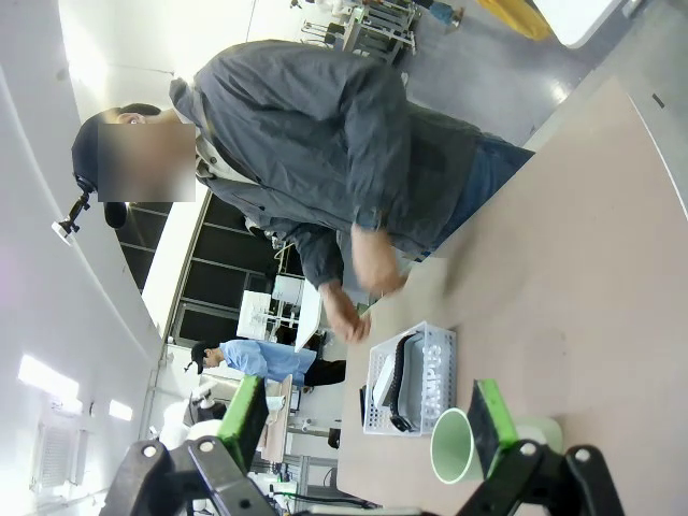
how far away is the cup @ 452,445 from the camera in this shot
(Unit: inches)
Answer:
16.4
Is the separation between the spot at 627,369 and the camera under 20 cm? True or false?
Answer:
false
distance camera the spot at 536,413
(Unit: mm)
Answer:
466
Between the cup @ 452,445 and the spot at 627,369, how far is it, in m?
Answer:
0.224
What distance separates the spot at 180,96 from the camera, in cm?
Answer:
73.9
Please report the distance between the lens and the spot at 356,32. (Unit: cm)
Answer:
351.4
